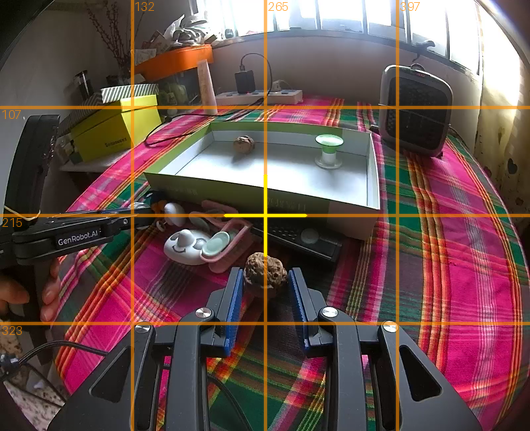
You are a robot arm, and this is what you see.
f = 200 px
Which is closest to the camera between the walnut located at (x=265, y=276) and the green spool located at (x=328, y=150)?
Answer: Going with the walnut.
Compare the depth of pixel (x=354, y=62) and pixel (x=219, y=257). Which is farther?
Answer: Looks like pixel (x=354, y=62).
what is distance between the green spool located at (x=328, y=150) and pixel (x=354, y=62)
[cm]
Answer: approx 46.1 cm
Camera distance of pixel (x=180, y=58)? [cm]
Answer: Depth: 40.7 cm.
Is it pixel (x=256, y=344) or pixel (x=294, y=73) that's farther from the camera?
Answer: It's pixel (x=294, y=73).
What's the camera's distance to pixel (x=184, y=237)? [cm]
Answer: 14.5 cm.
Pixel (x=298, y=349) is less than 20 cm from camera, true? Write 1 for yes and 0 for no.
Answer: 1
